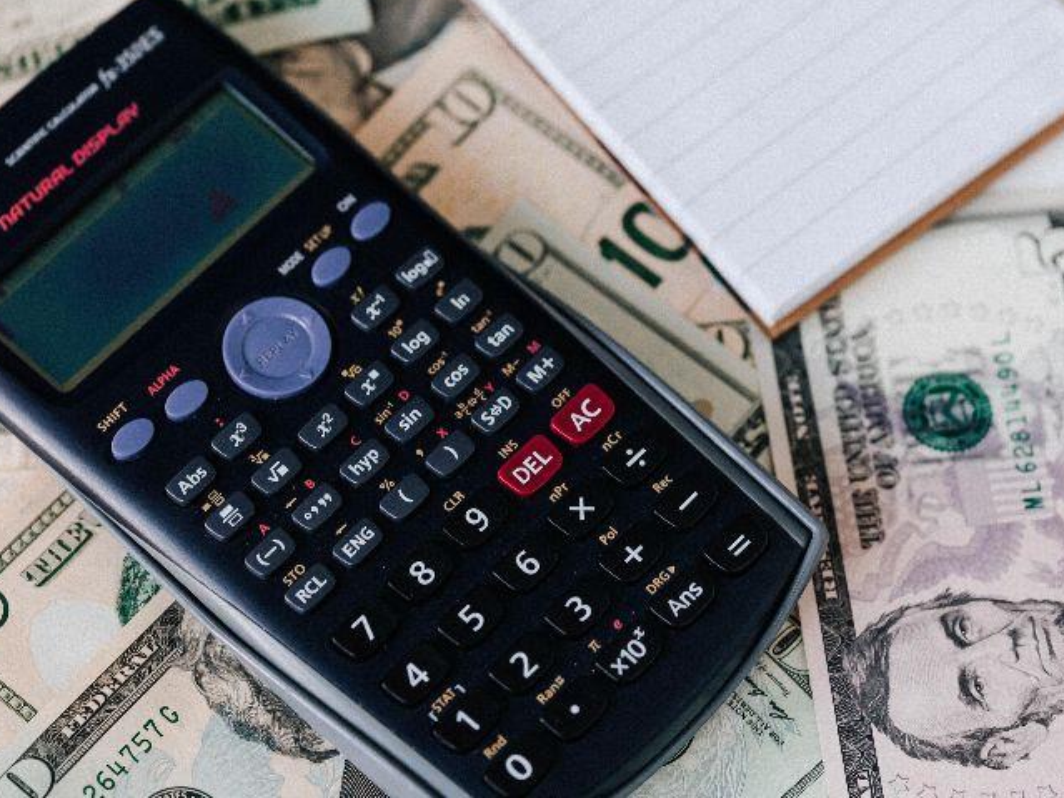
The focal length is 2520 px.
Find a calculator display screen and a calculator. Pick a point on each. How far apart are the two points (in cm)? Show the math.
Calculator display screen: at (144, 240), depth ≈ 45.4 cm
Calculator: at (342, 418), depth ≈ 44.0 cm
Offset in the image plane ≈ 4.8 cm
Depth offset = 45.4 - 44.0 = 1.4 cm
Distance = √(offset in the image plane² + depth offset²) = √(4.8² + 1.4²) = 5.0 cm
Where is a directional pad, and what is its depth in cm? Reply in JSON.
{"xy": [275, 347], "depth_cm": 44.5}
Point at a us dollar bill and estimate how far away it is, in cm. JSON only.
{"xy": [536, 160], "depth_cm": 49.1}
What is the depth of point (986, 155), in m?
0.472
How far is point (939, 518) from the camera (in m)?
0.463
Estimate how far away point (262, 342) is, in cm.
44.6
